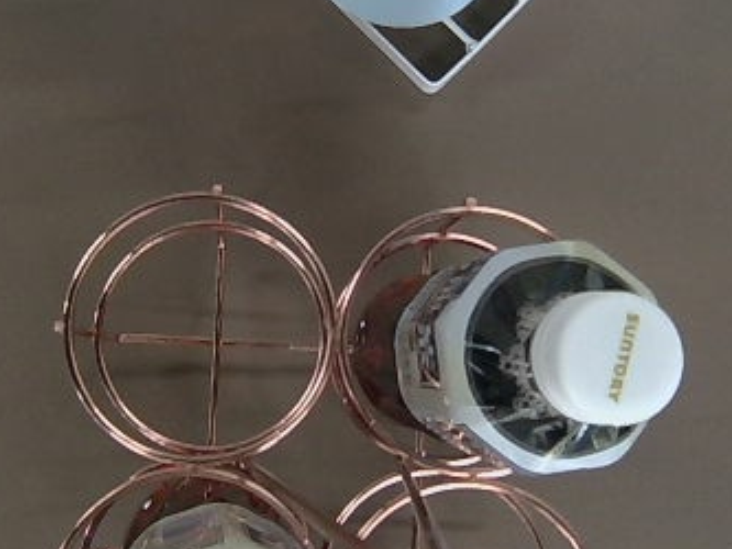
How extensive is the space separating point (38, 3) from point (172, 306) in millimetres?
149

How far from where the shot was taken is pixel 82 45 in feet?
1.497

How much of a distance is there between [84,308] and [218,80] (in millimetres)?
119

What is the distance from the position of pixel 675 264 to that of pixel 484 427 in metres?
0.208

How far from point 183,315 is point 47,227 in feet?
0.238

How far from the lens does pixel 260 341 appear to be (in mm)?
455

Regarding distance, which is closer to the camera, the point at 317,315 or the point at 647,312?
the point at 647,312

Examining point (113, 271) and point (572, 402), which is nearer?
point (572, 402)

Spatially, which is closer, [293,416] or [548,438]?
[548,438]

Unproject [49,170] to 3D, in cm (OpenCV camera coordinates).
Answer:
(-14.2, -4.7, 45.3)

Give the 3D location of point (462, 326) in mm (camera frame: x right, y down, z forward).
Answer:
(28, 15, 297)

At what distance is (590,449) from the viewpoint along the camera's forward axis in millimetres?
285

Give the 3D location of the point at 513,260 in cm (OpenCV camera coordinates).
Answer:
(4.3, -0.4, 29.9)

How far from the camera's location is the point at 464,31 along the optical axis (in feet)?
1.507

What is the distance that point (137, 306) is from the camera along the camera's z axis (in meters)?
0.453

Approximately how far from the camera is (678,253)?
46.4 centimetres

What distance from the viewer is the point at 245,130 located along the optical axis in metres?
0.458

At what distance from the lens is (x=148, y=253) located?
454mm

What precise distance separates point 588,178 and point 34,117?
25.0cm

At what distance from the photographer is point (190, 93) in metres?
0.458

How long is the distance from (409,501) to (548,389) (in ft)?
0.653
